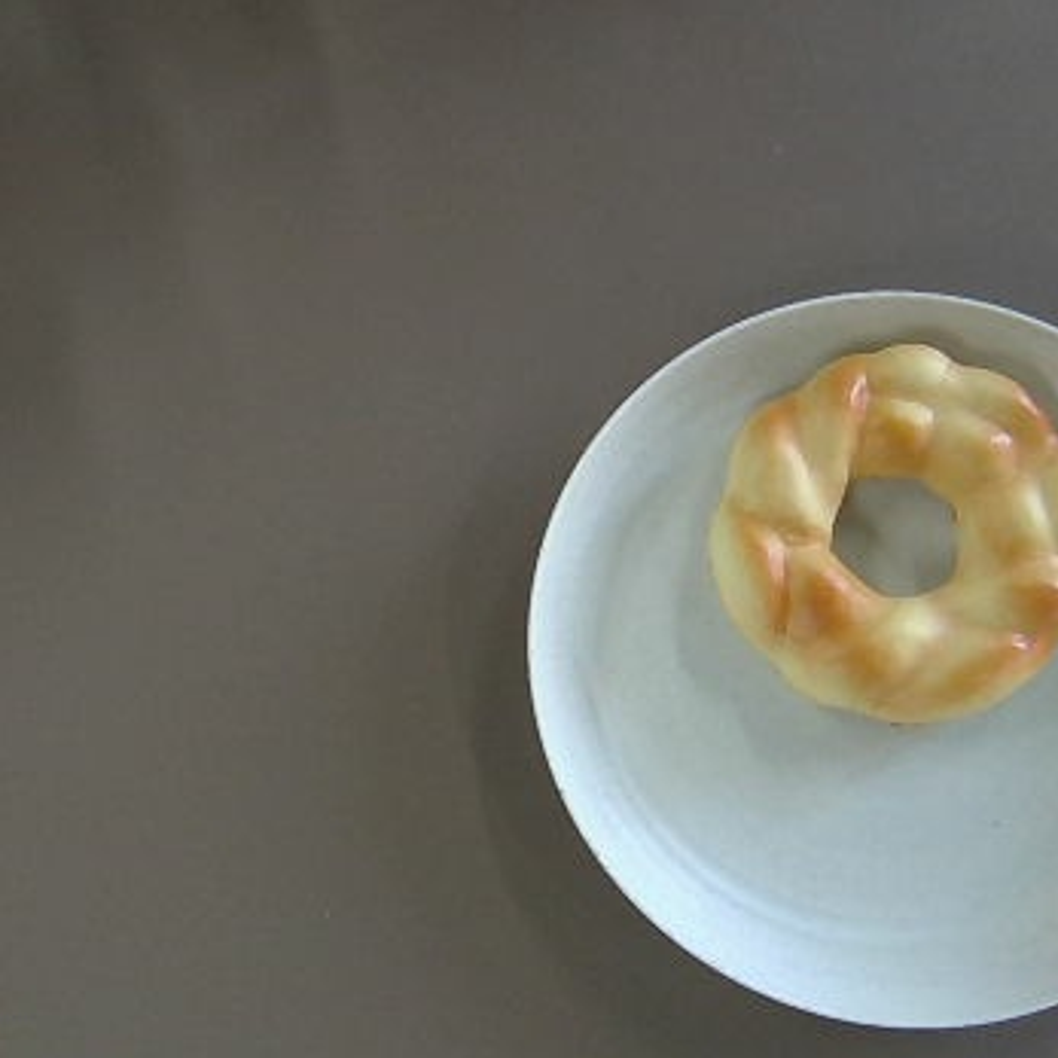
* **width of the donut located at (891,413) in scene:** 10.2 centimetres
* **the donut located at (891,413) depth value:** 39.1 centimetres
